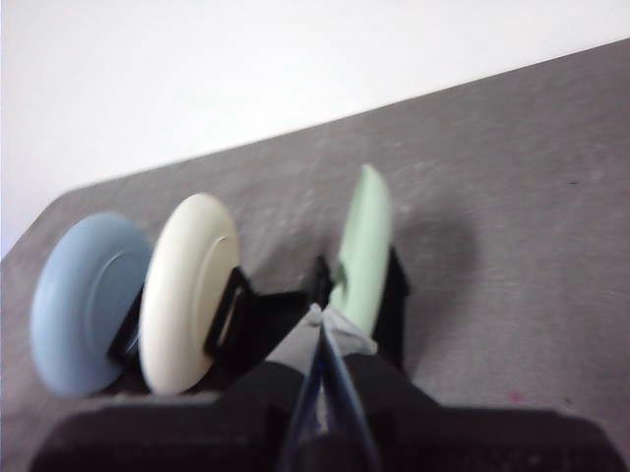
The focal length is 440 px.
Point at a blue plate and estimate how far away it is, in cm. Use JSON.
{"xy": [90, 299], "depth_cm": 44.4}
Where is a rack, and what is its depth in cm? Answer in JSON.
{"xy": [285, 316], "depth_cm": 51.0}
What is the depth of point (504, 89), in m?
0.663
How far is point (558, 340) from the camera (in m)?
0.378
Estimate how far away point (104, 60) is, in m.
0.788
